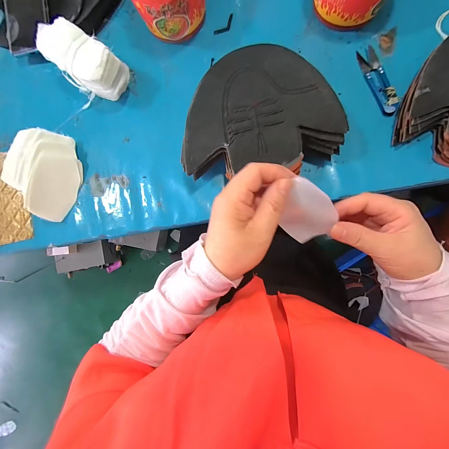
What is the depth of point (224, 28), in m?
0.341
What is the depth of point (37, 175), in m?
0.309
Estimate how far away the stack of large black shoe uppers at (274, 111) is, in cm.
29.6
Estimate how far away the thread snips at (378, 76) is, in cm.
31.6
